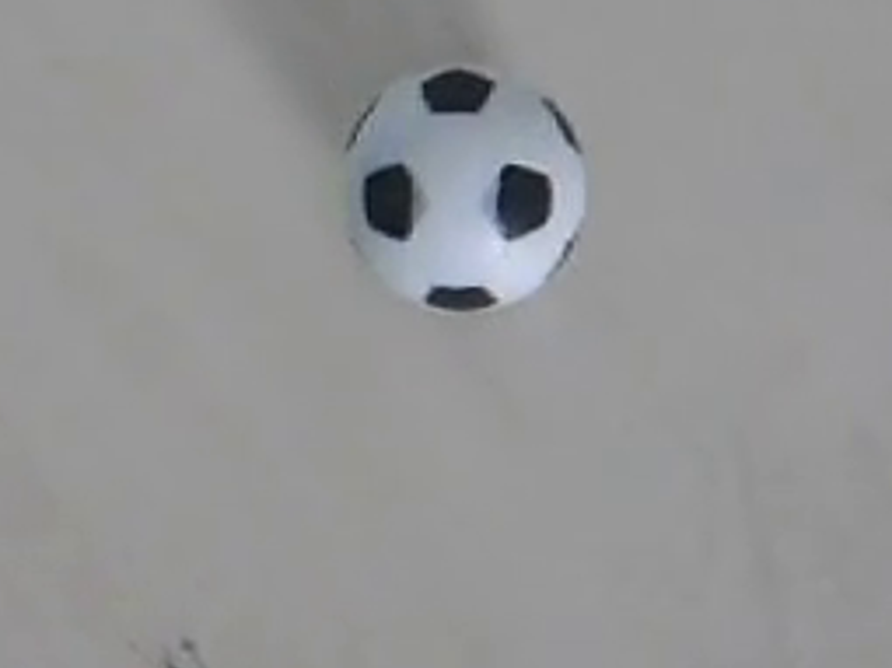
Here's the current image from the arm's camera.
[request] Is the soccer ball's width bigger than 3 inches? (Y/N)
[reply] N
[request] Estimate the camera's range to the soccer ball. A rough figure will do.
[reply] 9 inches
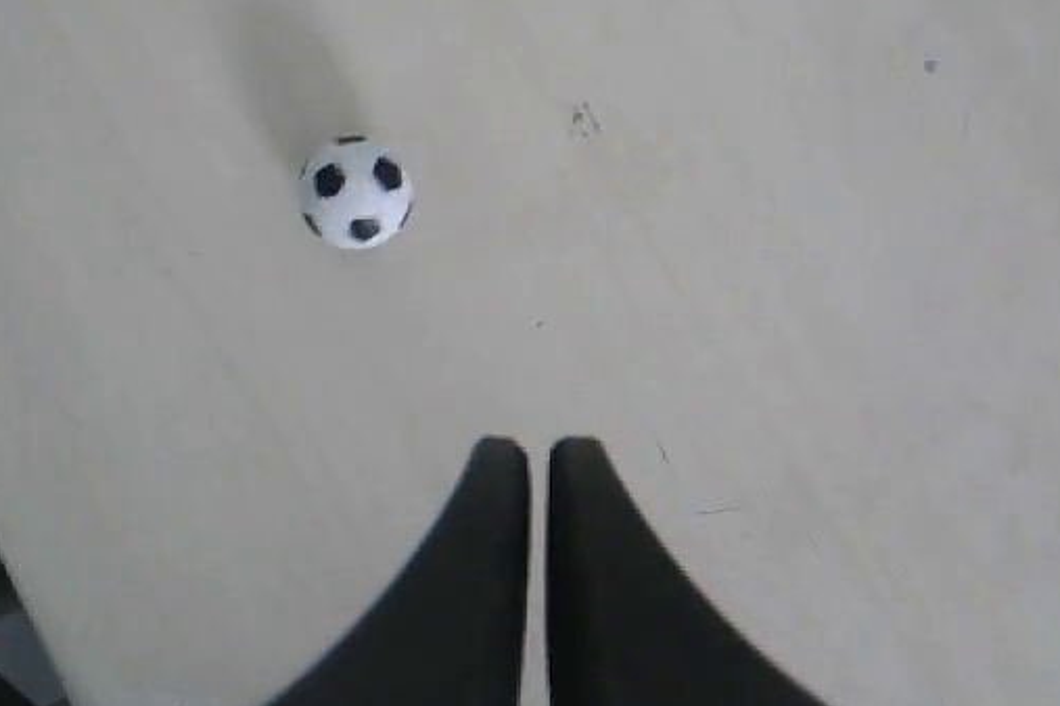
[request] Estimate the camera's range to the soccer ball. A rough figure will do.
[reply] 13 inches
